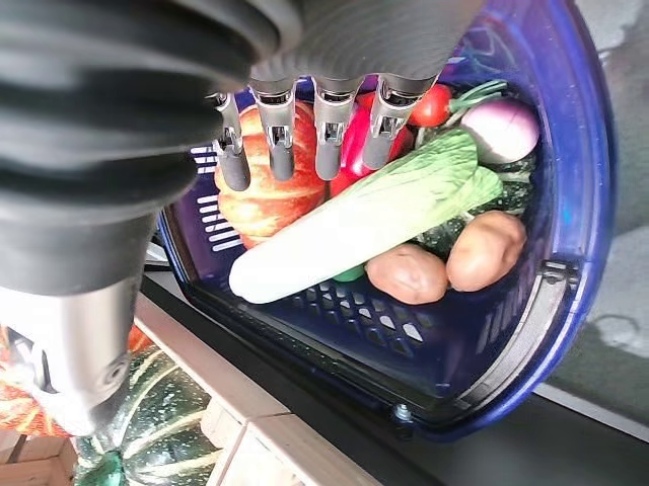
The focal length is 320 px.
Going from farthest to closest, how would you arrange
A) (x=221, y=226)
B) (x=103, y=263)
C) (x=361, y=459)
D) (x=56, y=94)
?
(x=221, y=226)
(x=361, y=459)
(x=103, y=263)
(x=56, y=94)

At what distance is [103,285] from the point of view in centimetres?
6.6

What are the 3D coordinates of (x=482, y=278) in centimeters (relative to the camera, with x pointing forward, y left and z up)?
(35.2, -18.9, -2.3)

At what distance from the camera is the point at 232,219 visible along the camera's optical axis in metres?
0.441

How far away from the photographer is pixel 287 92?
13.1 cm

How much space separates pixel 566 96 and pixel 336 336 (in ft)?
1.095

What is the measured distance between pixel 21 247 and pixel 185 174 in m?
0.029

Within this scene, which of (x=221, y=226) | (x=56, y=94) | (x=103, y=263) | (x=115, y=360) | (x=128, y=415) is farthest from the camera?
(x=221, y=226)

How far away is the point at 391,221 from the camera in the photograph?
346 mm

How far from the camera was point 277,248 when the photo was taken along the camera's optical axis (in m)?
0.384

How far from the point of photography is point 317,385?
0.362 meters

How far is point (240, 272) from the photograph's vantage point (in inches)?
15.79

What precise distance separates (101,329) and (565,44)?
211mm

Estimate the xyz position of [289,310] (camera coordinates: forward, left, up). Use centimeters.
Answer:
(47.0, 2.8, -7.6)

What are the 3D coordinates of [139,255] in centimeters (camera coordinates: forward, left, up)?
(7.1, 3.7, 0.1)

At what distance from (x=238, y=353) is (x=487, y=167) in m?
0.363

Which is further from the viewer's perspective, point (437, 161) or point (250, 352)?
point (250, 352)

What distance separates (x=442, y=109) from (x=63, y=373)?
15.18 inches

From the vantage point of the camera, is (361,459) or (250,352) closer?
(361,459)

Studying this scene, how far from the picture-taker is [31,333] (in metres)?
0.064

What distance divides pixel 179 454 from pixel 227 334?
0.521 feet

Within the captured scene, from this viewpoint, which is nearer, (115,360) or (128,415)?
(115,360)

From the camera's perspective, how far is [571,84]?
0.150m
